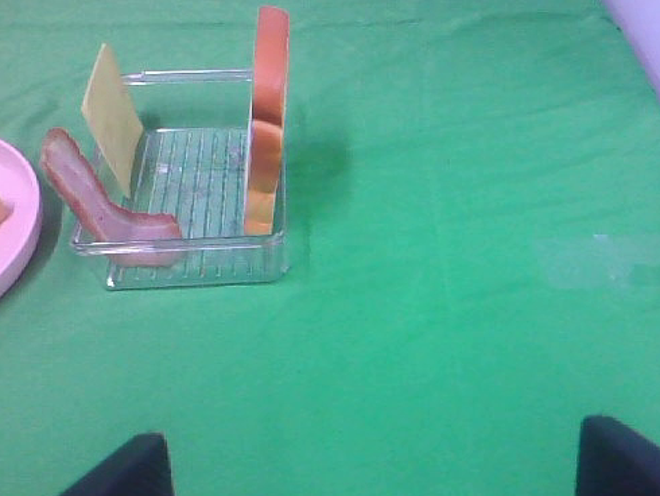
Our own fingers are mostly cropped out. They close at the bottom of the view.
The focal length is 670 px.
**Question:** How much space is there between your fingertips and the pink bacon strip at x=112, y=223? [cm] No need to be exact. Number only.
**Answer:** 38

